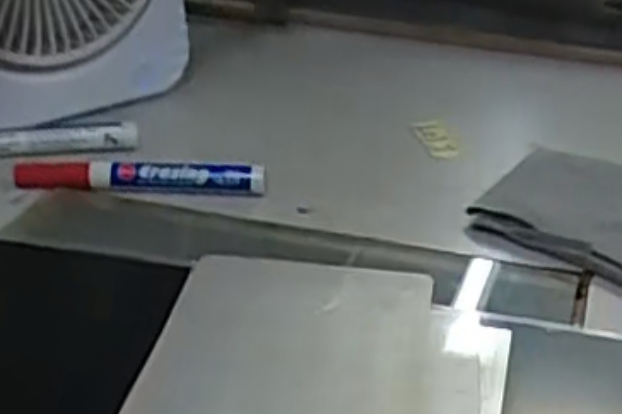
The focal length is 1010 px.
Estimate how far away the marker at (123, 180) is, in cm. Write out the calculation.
Edges: (12, 173), (265, 181)
Actual size across the line of sight ≈ 14.2 cm
Size in the image = √((265 − 12)² + (181 − 173)²) = 253 px
Depth = focal length × actual size / size in the image = 1010 × 14.2 / 253 = 56.7 cm
